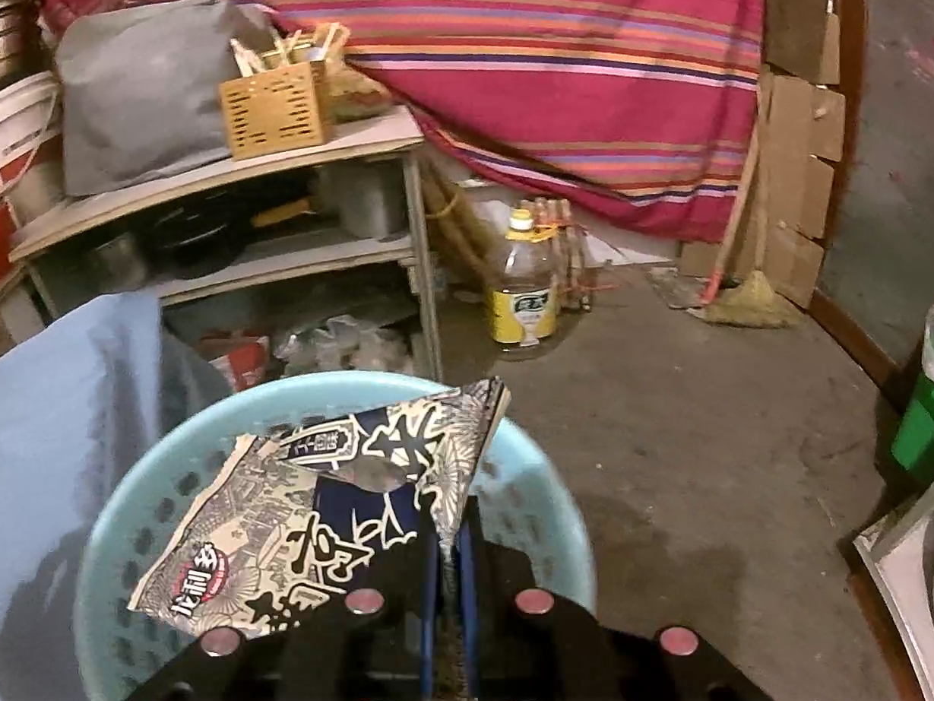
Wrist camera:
the broom near (749, 306)–the basket near (277, 110) distance (millimeters) = 1243
camera depth of the oil bottle near (521, 292) (millimeters) = 959
deeper object, the broom near (749, 306) vs the basket near (277, 110) = broom
